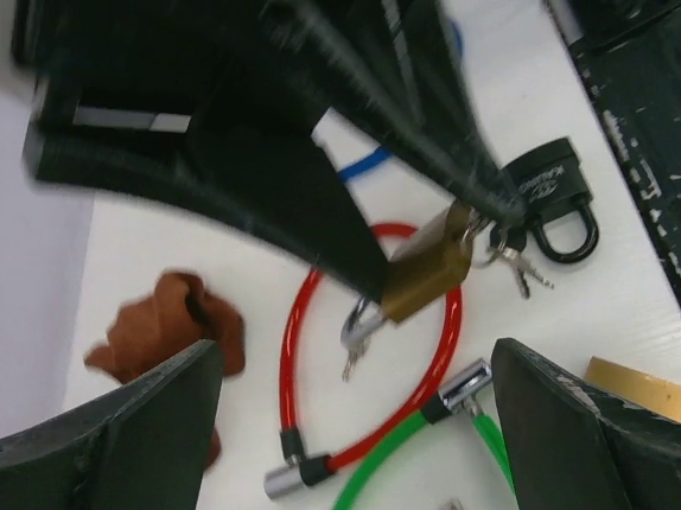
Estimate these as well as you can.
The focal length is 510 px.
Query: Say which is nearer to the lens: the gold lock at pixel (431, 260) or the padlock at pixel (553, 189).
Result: Looks like the gold lock.
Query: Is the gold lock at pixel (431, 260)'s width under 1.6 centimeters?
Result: no
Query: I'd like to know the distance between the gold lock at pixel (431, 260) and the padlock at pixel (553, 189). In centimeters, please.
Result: About 23.4 centimeters.
